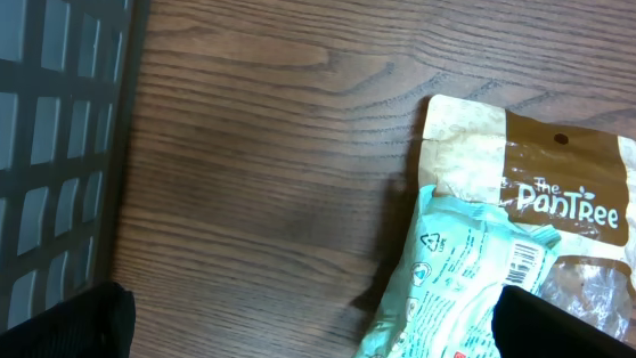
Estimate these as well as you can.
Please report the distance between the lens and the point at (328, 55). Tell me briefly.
Around 22.5 centimeters.
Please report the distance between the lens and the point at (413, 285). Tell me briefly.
Around 18.4 centimeters.
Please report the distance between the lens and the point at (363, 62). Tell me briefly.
Around 22.4 centimeters.
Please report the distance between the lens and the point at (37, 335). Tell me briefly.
Around 6.7 centimeters.
